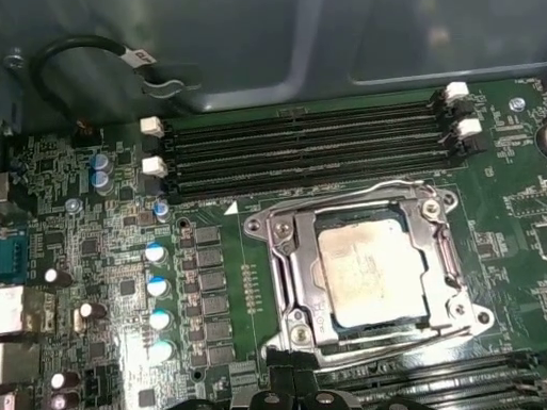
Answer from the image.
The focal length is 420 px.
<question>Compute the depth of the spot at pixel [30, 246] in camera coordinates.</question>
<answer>191 millimetres.</answer>
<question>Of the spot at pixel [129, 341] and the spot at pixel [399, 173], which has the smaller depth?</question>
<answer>The spot at pixel [129, 341].</answer>
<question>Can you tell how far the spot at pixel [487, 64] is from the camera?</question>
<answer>220 millimetres.</answer>
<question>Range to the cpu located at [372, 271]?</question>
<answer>186 millimetres.</answer>
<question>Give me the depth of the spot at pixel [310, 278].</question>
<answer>184 millimetres.</answer>
